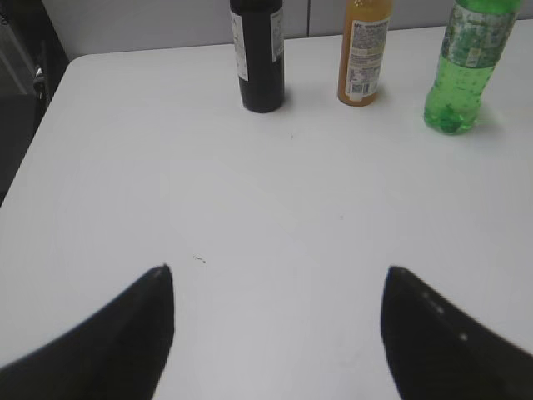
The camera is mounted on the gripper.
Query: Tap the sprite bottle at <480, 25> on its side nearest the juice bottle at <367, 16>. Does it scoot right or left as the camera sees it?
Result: right
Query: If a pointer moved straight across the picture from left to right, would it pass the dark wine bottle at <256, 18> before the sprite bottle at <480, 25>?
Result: yes
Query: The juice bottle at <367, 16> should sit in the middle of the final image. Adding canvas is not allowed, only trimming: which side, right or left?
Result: left
